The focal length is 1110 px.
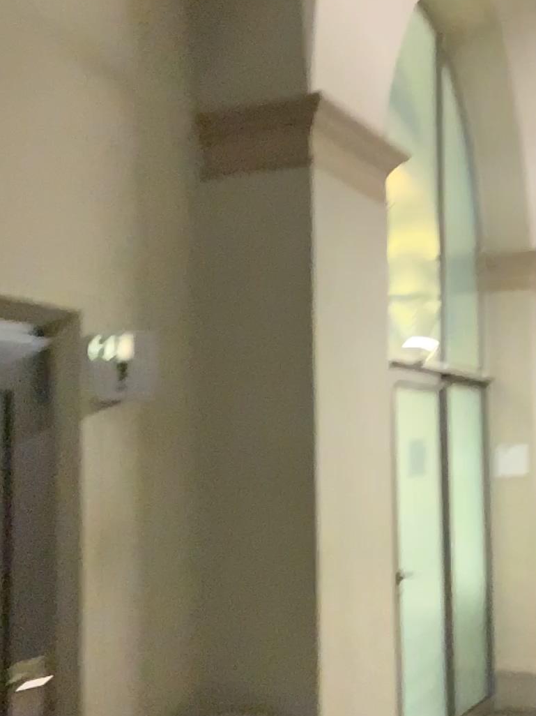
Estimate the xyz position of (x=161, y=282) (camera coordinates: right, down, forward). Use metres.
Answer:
(-0.41, -0.29, 4.28)

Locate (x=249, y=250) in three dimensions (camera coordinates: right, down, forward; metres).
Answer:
(-0.07, -0.41, 4.31)

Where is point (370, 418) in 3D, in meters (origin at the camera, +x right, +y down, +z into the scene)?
(0.43, 0.26, 4.67)

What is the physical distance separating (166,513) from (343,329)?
1029 mm

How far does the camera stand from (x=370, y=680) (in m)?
4.69

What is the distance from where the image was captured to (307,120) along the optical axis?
436 centimetres

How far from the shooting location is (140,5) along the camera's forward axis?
4.23 meters

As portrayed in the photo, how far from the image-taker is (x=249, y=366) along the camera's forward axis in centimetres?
425

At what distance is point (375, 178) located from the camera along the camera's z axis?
4.89 meters

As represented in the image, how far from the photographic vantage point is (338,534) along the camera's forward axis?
4357 millimetres

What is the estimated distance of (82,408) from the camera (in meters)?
3.73

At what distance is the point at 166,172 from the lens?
4373 mm

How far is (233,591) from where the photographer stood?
13.8 feet
